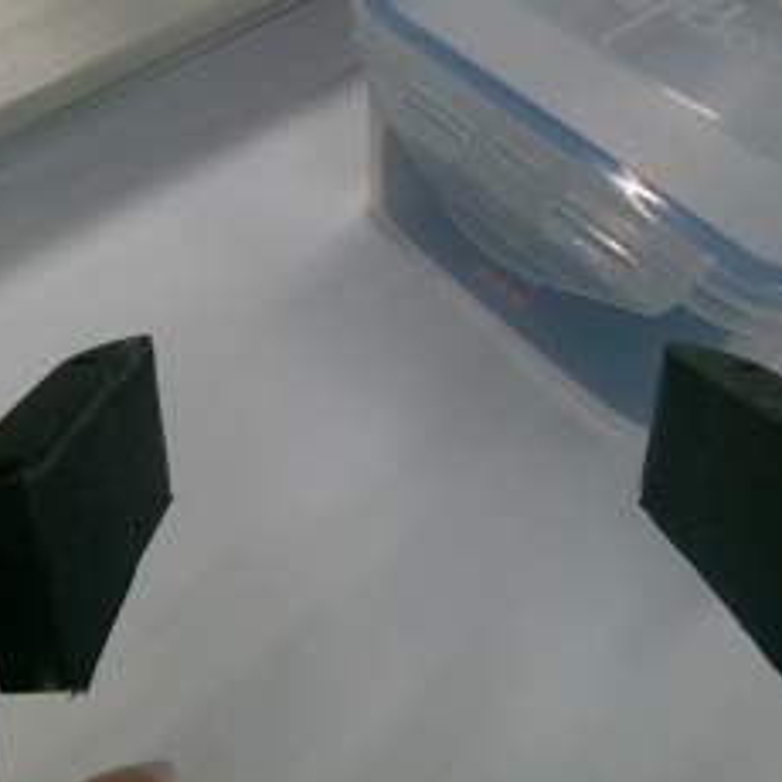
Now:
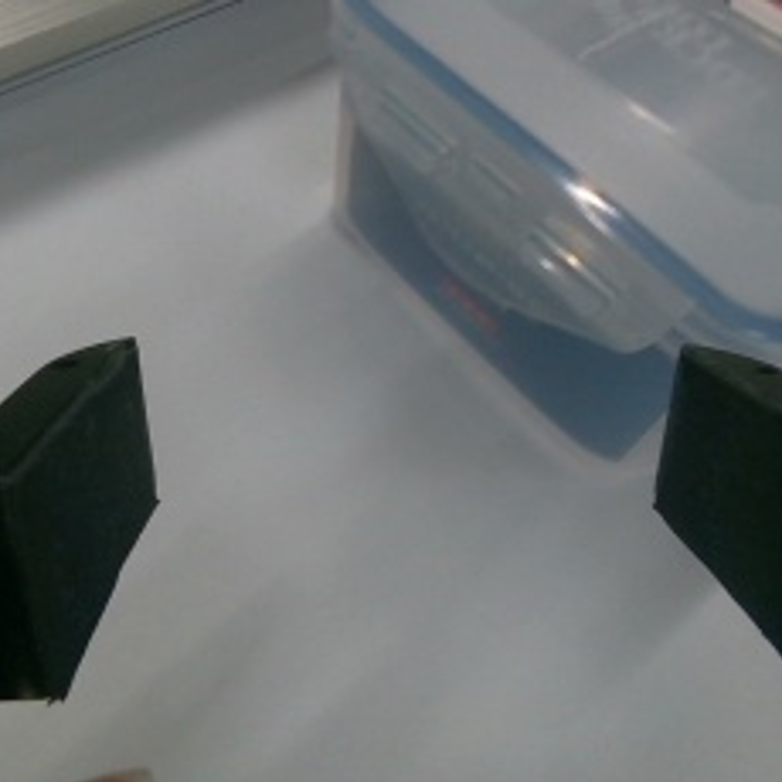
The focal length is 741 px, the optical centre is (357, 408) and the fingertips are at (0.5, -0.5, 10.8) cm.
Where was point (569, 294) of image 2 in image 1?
[595, 264]
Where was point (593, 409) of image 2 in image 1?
[628, 376]
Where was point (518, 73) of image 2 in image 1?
[534, 58]
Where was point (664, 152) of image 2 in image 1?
[681, 119]
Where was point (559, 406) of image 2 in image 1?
[598, 378]
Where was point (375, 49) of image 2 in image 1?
[396, 48]
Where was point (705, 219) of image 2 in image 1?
[725, 180]
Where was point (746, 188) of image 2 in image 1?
[766, 147]
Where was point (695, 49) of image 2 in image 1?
[709, 18]
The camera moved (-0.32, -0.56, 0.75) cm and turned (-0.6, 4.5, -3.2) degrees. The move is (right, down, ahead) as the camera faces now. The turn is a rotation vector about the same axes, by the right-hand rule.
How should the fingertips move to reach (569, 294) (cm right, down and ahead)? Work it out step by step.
Same point in image 1: (595, 264)
Lens distortion: small
Without the rotation = (595, 264) rotated by (0.6, -4.5, 3.2) degrees = (540, 271)
Parallax in x = 540 - 569 = -29 px
Pixels from centre = 540 - 357 = 183 px
Depth = (focal length * move right - pixels from centre * move ahead) / parallax = (741 * (-0.32) - 183 * 0.75) / (-29) = (-237.12 - 137.25) / (-29) = -374.37 / (-29) = 12.9 cm
Right of the camera = (x - centre x) * depth / focal length = (569 - 357) * 12.9 / 741 = 3.7 cm
Down from the camera = (y - centre y) * depth / focal length = (294 - 408) * 12.9 / 741 = -2.0 cm
Offset = (right, down, depth) - fingertips = (3.7, -2.0, 12.9) - (0.5, -0.5, 10.8) = (3.2, -1.5, 2.1) cm
Between the fingers? no
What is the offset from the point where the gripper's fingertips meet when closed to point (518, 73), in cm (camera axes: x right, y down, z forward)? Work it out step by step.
Same point in image 1: (534, 58)
Lens distortion: small
Without the rotation = (534, 58) rotated by (0.6, -4.5, 3.2) degrees = (493, 63)
Parallax in x = 493 - 518 = -25 px
Pixels from centre = 493 - 357 = 136 px
Depth = (focal length * move right - pixels from centre * move ahead) / parallax = (741 * (-0.32) - 136 * 0.75) / (-25) = (-237.12 - 102) / (-25) = -339.12 / (-25) = 13.6 cm
Right of the camera = (x - centre x) * depth / focal length = (518 - 357) * 13.6 / 741 = 3.0 cm
Down from the camera = (y - centre y) * depth / focal length = (73 - 408) * 13.6 / 741 = -6.1 cm
Offset = (right, down, depth) - fingertips = (3.0, -6.1, 13.6) - (0.5, -0.5, 10.8) = (2.5, -5.6, 2.8) cm
Between the fingers? no
